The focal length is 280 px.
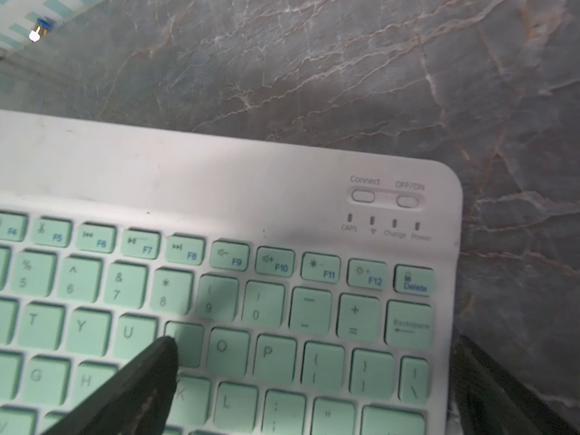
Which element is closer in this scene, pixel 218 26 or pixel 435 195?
pixel 435 195

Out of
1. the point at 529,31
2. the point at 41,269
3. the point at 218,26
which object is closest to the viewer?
the point at 529,31

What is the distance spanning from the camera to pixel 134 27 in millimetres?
235

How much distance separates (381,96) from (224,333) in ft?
0.371

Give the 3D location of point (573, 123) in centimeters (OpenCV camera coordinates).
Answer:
(9.6, -2.9, 8.4)

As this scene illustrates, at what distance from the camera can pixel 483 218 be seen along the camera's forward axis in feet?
0.316

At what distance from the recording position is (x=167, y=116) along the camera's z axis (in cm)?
20.0

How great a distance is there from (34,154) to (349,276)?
0.134 metres

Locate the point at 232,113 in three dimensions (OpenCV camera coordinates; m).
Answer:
(-0.034, -0.059, 0.168)

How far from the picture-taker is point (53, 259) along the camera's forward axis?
0.380ft

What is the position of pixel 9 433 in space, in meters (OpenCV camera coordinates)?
(-0.101, 0.073, 0.113)

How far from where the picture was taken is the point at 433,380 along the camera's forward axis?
3.77 inches

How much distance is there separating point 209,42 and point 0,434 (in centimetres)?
20.4

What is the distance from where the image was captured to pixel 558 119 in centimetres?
8.6

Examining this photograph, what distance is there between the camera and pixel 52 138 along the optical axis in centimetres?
12.0

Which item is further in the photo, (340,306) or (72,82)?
(72,82)

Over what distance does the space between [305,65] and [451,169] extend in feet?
0.295

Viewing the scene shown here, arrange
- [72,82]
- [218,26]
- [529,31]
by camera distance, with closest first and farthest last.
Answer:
[529,31] → [218,26] → [72,82]

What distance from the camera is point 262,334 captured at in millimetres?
105

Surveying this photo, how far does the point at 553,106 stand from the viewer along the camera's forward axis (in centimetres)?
8.7

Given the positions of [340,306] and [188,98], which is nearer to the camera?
[340,306]

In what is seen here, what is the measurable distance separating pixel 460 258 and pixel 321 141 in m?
0.078

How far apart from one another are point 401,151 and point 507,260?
5.4 centimetres
